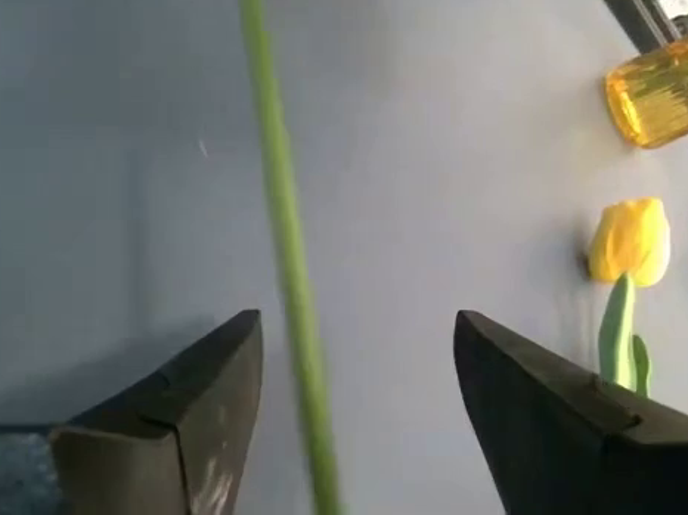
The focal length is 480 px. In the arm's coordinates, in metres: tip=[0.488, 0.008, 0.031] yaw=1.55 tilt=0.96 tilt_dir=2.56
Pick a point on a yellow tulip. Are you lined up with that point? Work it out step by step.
Yellow tulip: at (631, 236)
Going straight down, the gripper lands at: (289, 351)
Gap right in the picture ≈ 0.179 m
Gap up in the picture ≈ 0.074 m
Picture right, in the arm's axes = (cos(yaw), sin(yaw)) = (cos(1.55), sin(1.55)) = (0.021, 1.000)
Picture up, in the arm's axes = (-sin(yaw), cos(yaw)) = (-1.000, 0.021)
Move = gap right · picture right + gap up · picture up = 0.179 · (0.021, 1.000) + 0.074 · (-1.000, 0.021) = (-0.070, 0.181) m
Goal = tip + move = (0.488, 0.008) + (-0.070, 0.181) = (0.418, 0.189) m
Length of the move = √((-0.070)² + 0.181²) = 0.194 m
Lined up (within 0.02 m)? 0.194 ≥ 0.02, so no
